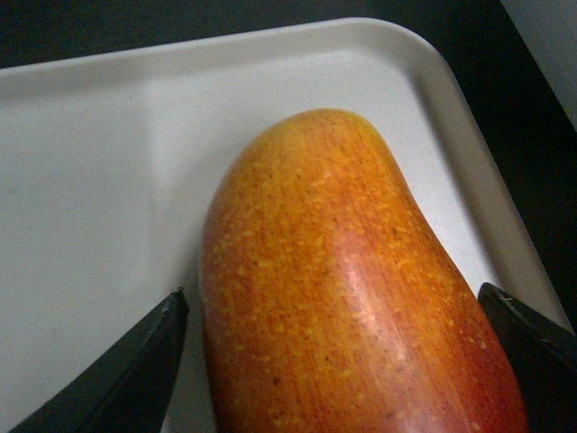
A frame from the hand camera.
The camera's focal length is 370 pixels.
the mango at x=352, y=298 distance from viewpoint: 6.3 cm
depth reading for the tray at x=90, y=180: 12.3 cm
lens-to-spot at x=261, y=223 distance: 7.0 cm
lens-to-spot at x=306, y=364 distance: 6.0 cm
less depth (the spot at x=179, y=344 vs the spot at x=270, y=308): the spot at x=270, y=308
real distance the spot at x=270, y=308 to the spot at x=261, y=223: 1.6 cm
